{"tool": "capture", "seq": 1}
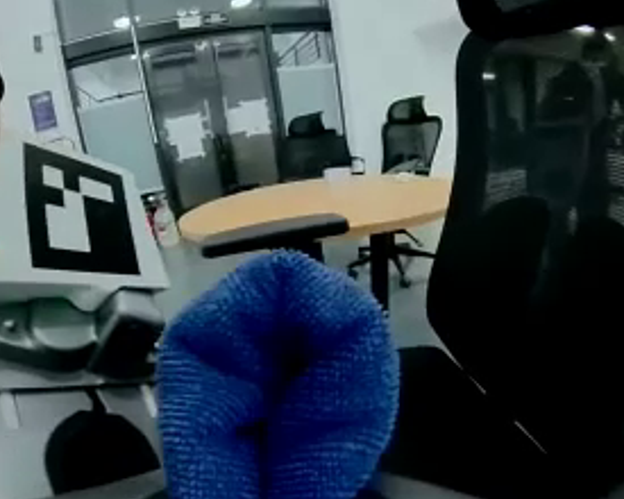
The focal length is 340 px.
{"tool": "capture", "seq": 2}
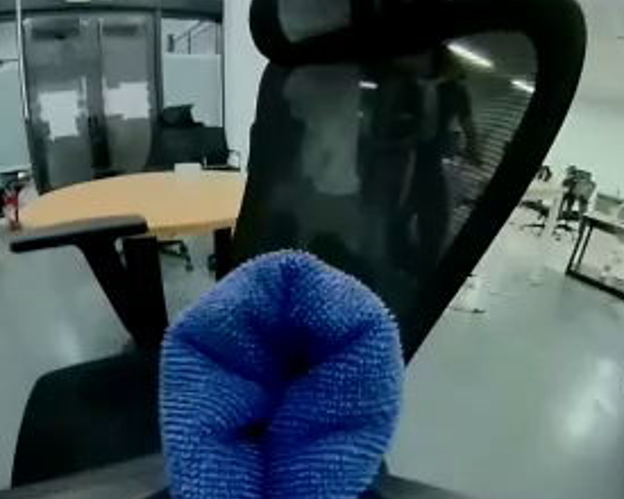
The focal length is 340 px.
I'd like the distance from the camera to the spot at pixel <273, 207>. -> Its depth is about 493 millimeters.
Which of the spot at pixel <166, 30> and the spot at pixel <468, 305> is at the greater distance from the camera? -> It's the spot at pixel <166, 30>.
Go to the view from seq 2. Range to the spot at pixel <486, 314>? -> Roughly 2024 millimeters from the viewpoint.
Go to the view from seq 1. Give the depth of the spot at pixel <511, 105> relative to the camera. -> That's 425 millimeters.
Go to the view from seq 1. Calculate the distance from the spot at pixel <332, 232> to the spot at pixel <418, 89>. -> 5068 millimeters or so.
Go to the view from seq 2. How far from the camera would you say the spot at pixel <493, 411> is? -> The camera is 1261 millimeters from the spot at pixel <493, 411>.
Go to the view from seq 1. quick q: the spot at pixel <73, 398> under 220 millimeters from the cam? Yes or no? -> Yes.
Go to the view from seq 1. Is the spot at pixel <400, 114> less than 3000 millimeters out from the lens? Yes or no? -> Yes.
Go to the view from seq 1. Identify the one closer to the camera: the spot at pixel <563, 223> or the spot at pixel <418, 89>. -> Pretty sure it's the spot at pixel <563, 223>.
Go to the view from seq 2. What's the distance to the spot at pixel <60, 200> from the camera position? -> Roughly 1008 millimeters.
